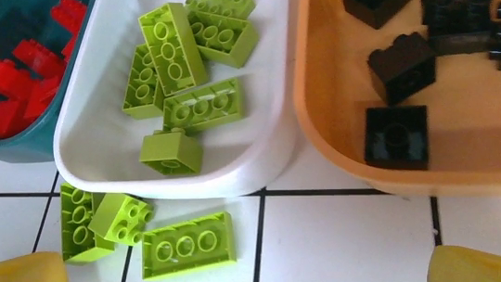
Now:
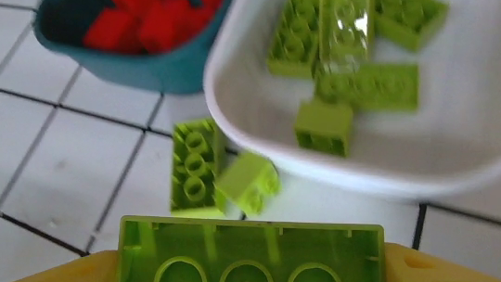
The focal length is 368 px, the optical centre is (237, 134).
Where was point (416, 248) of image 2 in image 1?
[260, 233]
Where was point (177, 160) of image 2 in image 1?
[68, 214]
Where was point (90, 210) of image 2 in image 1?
hidden
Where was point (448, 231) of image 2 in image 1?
[283, 211]
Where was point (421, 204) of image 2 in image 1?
[259, 193]
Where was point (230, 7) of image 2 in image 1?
[72, 78]
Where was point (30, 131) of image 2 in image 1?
out of view
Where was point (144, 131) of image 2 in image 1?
[50, 196]
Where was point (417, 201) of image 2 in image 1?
[257, 193]
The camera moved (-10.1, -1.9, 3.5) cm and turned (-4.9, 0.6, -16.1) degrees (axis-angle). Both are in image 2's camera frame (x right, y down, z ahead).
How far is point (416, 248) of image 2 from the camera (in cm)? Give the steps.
Same point in image 1: (260, 233)
Lens distortion: small
Corrected for the turn = (260, 233) rotated by (4.9, -0.6, 16.1) degrees = (232, 202)
Disparity in x = 232 − 416 = -184 px
Pixels from centre = 232 − 237 = -5 px
Depth = (focal length × move right − pixels from centre × move ahead) / disparity = (368 × (-10.1) − (-5) × 3.5) / (-184) = (-3716.8 − (-17.5)) / (-184) = -3699.3 / (-184) = 20.1 cm
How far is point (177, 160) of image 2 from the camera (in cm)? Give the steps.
Same point in image 1: (68, 214)
Lens distortion: small
Corrected for the turn = (68, 214) rotated by (4.9, -0.6, 16.1) degrees = (54, 132)
Disparity in x = 54 − 177 = -123 px
Pixels from centre = 54 − 237 = -183 px
Depth = (focal length × move right − pixels from centre × move ahead) / disparity = (368 × (-10.1) − (-183) × 3.5) / (-123) = (-3716.8 − (-640.5)) / (-123) = -3076.3 / (-123) = 25.0 cm
